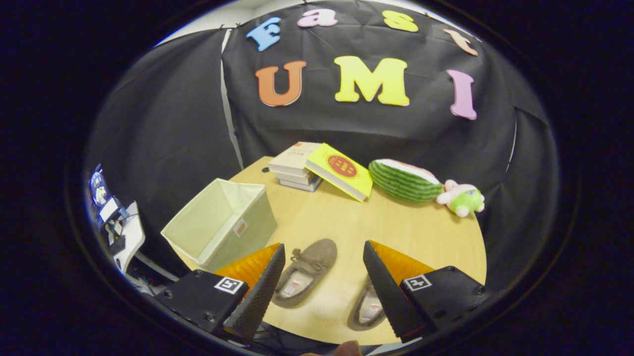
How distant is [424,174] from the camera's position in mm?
478

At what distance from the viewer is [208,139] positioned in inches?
33.61

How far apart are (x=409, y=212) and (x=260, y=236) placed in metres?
0.488

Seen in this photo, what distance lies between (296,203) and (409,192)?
1.336ft

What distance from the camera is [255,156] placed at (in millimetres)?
1080

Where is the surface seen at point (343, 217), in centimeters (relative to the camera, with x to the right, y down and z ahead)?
(6.5, 12.3, 51.8)

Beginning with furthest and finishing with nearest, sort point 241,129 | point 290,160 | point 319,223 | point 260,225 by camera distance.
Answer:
1. point 241,129
2. point 290,160
3. point 319,223
4. point 260,225

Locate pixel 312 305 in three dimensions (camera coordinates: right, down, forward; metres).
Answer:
(-0.024, 0.304, 0.259)

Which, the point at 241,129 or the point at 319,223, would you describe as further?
the point at 241,129

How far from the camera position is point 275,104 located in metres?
0.813

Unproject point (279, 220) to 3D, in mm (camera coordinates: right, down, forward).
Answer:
(-143, 137, 510)

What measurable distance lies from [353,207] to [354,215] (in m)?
0.044

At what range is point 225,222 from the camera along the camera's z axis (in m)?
0.481

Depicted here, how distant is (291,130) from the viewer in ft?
2.884

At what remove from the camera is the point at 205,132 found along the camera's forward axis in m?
0.816

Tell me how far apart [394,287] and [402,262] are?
0.101 feet

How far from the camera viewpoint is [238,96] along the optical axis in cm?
81.6

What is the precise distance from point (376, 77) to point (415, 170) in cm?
53.6

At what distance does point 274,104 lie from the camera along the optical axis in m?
0.811

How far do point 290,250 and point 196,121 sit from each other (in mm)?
1035

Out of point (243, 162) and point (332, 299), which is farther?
point (243, 162)

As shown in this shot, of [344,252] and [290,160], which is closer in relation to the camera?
[344,252]

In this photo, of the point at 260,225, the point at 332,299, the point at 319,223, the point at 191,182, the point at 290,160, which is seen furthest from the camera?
the point at 191,182
